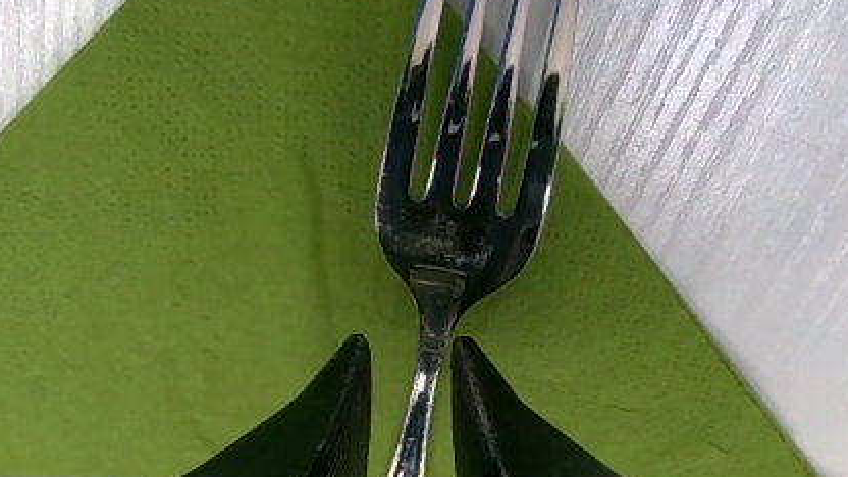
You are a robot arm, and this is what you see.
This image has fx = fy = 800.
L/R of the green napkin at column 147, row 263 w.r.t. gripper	left
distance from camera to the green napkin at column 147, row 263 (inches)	6
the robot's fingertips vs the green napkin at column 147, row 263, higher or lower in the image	lower
